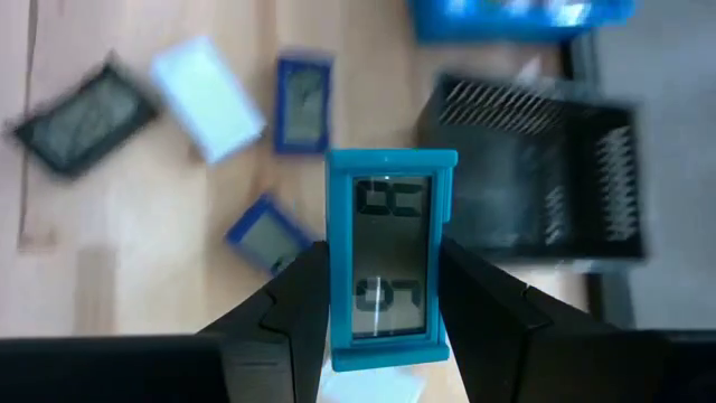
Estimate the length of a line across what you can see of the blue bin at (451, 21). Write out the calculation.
Actual size ≈ 13.3 cm
Edge pixels: (413, 22), (609, 22)
Size in the image = 609 − 413 = 196 px
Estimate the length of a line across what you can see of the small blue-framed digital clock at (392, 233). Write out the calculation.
Actual size ≈ 6.0 cm
Edge pixels: (392, 150), (392, 365)
Size in the image = 365 − 150 = 215 px
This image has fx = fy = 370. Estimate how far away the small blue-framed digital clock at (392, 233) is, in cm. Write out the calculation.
Depth = focal length × actual size / size in the image = 370 × 6.0 / 215 = 10.3 cm
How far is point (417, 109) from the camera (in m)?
0.26
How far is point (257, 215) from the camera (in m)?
0.21
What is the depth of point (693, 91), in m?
0.34
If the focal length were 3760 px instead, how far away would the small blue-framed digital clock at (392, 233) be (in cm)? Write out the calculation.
Depth = focal length × actual size / size in the image = 3760 × 6.0 / 215 = 104.9 cm
